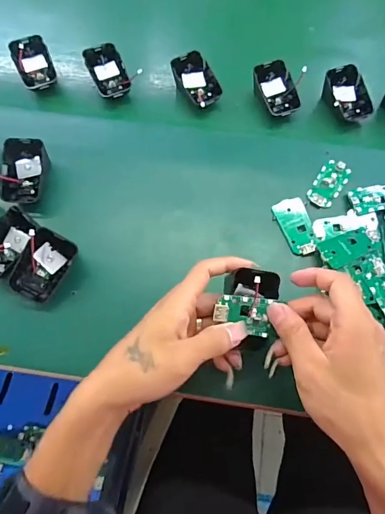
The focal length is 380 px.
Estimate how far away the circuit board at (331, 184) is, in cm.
42.9
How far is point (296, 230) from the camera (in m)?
0.403
